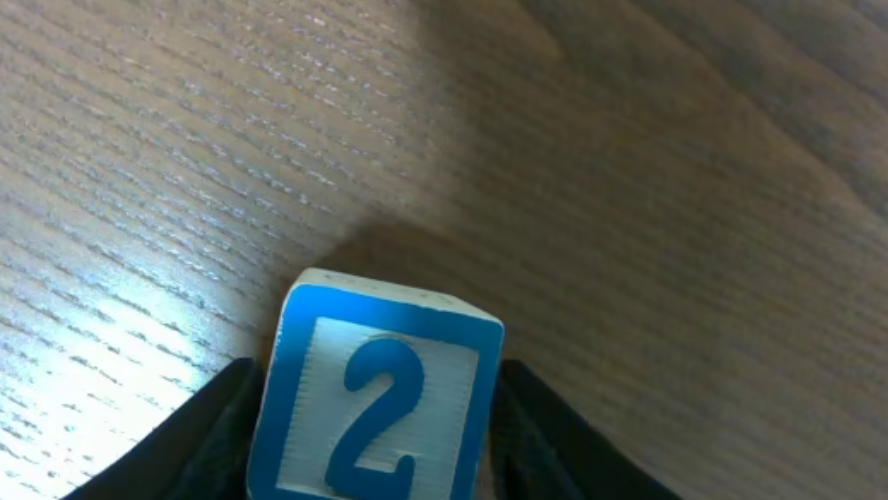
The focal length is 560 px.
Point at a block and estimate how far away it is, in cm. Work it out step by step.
Position in the image: (382, 370)
Endpoints: (267, 380), (487, 424)
Apparent size = √((487 - 267)² + (424 - 380)²) = 224 px
True size ≈ 2.9 cm
Depth = focal length × true size / apparent size = 560 × 2.9 / 224 = 7.2 cm
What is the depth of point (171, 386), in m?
0.100
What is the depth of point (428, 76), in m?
0.108
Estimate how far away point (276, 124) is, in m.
0.106
